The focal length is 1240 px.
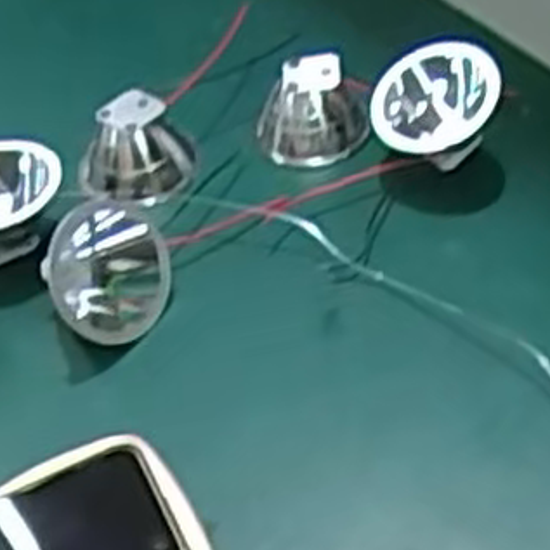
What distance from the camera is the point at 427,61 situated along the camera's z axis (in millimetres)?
425

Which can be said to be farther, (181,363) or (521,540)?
(181,363)

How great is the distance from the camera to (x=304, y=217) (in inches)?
16.69

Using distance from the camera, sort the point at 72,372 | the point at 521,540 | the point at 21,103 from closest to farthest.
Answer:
the point at 521,540 < the point at 72,372 < the point at 21,103

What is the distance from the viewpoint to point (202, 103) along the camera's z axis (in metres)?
0.459

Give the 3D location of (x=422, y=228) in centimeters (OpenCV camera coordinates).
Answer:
(5.0, -1.6, 41.5)

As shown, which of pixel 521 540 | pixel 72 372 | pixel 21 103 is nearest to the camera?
pixel 521 540

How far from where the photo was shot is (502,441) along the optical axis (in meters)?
0.350

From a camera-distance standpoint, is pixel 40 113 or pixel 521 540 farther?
pixel 40 113

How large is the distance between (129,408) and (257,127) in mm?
126

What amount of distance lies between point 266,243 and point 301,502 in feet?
0.333

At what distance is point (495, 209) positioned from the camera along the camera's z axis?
16.37 inches

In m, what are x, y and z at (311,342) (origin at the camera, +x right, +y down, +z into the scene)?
(0.012, 0.021, 0.392)

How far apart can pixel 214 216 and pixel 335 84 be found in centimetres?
6.5

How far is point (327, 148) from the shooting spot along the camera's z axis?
1.483 ft

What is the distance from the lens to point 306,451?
1.192 ft

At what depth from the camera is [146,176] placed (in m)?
0.442

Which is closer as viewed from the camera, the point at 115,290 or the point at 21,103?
the point at 115,290

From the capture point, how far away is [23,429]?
38.2cm

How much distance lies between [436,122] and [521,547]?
0.164 metres

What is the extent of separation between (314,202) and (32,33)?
0.186m

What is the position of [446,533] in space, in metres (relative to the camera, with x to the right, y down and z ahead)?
(0.047, 0.070, 0.336)

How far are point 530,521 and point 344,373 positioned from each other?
0.251ft
